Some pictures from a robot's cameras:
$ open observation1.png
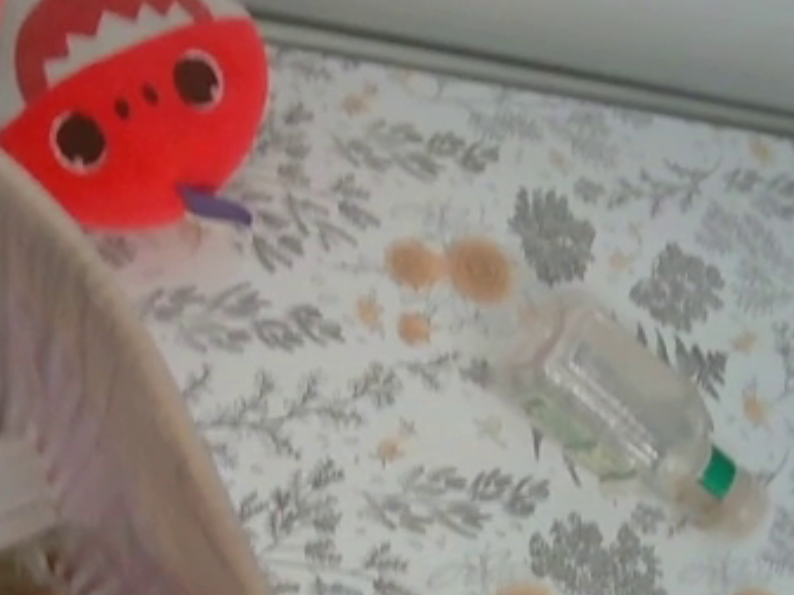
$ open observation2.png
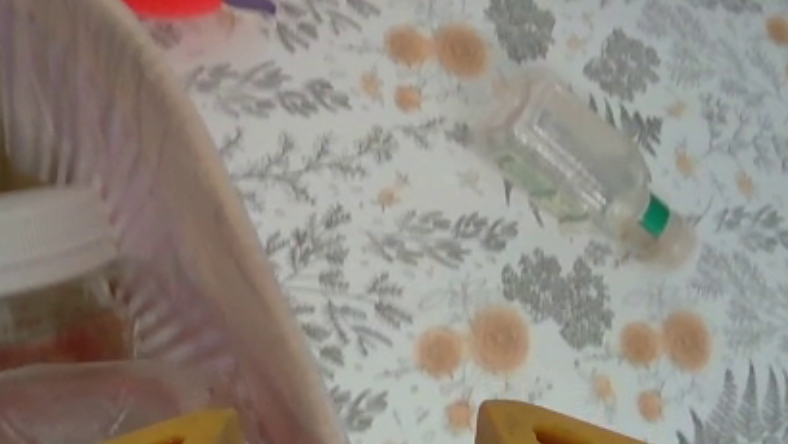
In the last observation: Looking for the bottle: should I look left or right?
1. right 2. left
1
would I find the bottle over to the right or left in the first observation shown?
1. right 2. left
1
